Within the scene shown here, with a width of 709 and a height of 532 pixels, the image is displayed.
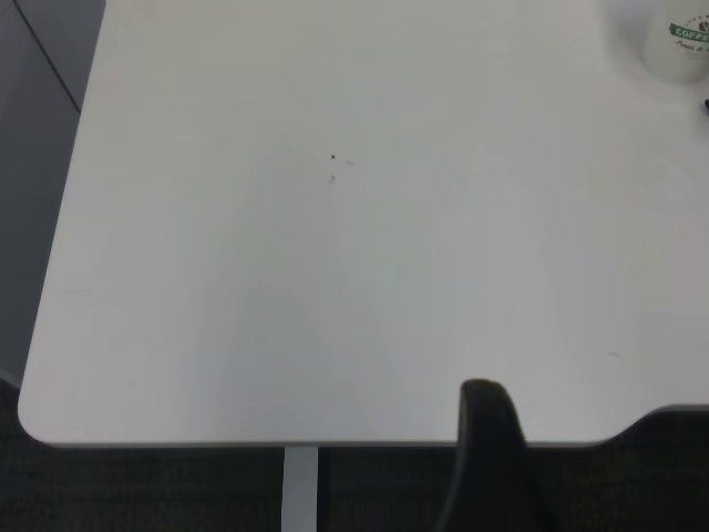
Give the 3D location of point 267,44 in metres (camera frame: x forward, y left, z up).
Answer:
(0.619, 0.086, 0.208)

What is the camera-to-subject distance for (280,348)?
0.49 m

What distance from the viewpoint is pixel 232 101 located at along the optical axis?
0.59m

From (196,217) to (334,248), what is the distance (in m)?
0.11

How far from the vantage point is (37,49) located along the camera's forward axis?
3.299 ft

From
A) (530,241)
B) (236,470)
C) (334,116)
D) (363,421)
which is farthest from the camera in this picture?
(236,470)

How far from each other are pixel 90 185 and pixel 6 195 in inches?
17.34

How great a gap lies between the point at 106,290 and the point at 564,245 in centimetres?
34.9

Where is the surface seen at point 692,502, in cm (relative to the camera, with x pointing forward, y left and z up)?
(124.7, -60.2, -41.7)

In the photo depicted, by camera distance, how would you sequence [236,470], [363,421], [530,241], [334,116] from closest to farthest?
[363,421]
[530,241]
[334,116]
[236,470]

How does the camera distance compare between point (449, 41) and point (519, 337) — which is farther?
point (449, 41)

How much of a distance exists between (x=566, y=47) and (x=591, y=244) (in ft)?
0.65

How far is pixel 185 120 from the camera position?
58.6 cm

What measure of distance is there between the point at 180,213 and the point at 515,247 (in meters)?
0.27

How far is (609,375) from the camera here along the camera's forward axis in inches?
18.65

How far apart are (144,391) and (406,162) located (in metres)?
0.27

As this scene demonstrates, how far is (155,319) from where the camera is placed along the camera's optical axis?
506 mm

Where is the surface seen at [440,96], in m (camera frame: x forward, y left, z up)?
(0.585, -0.067, 0.153)

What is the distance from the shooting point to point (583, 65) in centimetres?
59.3

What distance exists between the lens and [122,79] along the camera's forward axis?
608 mm

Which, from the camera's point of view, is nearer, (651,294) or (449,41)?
(651,294)

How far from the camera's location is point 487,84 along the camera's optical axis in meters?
0.59

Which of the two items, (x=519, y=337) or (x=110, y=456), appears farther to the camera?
(x=110, y=456)
